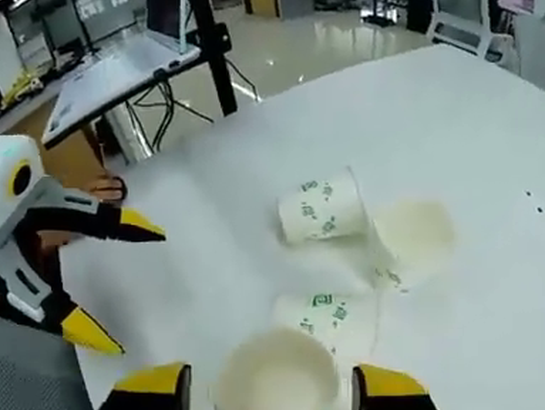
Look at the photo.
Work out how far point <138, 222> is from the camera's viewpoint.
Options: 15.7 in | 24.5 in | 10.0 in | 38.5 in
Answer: 10.0 in
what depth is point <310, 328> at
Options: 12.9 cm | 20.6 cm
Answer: 20.6 cm
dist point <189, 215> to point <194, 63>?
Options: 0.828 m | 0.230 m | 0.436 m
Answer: 0.230 m
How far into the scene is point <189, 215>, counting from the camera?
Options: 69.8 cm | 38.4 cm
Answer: 38.4 cm
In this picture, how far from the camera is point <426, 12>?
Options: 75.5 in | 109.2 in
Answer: 109.2 in
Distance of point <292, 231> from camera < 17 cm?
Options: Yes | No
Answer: No
